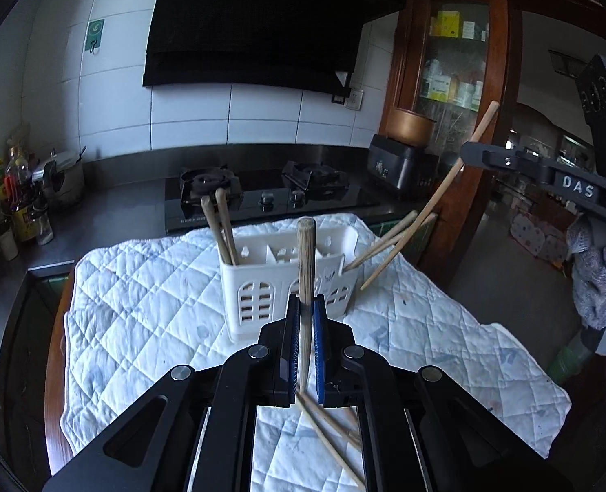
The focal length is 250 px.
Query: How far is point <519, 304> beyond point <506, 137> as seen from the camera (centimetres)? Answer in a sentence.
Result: Compared with point <506, 137>, point <519, 304> is farther from the lens by 82.0 centimeters.
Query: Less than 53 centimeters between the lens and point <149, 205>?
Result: no
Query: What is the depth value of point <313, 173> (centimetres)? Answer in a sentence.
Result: Looking through the camera, point <313, 173> is about 96.2 centimeters away.
